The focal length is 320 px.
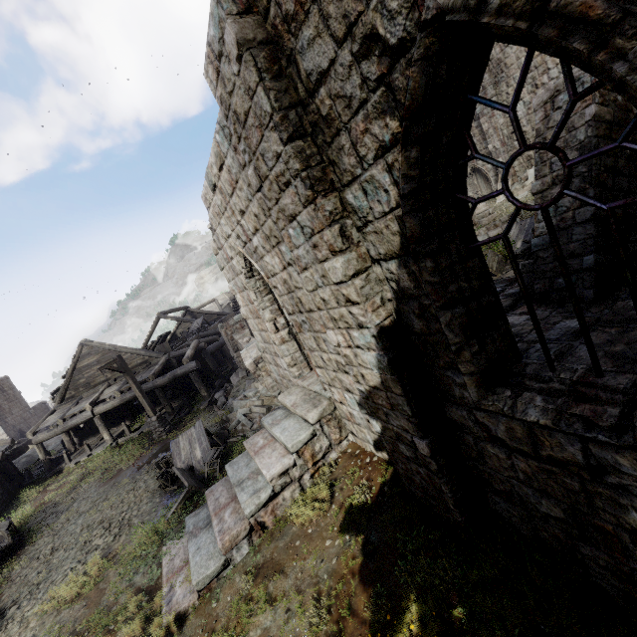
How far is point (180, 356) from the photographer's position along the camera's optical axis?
70.0 feet

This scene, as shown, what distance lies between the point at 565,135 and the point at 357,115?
641 cm

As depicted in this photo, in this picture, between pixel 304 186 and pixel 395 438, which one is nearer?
pixel 304 186

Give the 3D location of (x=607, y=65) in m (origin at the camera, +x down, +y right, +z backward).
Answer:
(-1.28, 1.46, -1.61)

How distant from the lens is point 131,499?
11.6 metres

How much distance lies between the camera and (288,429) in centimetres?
801

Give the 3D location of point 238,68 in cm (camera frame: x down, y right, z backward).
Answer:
(-281, -90, -358)

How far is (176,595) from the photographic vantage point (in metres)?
6.59

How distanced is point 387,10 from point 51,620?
1278 centimetres

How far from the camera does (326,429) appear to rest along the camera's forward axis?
776 centimetres

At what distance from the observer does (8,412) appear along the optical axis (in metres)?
33.1

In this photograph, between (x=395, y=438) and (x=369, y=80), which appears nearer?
(x=369, y=80)

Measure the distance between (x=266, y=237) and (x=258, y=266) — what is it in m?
1.39

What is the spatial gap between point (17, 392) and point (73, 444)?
74.2ft

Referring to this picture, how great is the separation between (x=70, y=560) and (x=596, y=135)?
1724 cm

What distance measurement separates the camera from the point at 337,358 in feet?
20.7

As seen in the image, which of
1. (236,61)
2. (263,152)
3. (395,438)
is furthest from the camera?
(395,438)

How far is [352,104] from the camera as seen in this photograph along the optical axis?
2.96 metres

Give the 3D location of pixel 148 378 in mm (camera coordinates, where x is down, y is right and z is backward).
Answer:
(3539, -9974, -18719)

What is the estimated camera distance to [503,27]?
1872mm

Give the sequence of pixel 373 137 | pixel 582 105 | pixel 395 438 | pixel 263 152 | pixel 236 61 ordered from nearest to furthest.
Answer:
1. pixel 373 137
2. pixel 236 61
3. pixel 263 152
4. pixel 395 438
5. pixel 582 105

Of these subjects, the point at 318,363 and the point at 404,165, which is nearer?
the point at 404,165

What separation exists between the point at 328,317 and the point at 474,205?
2540 mm
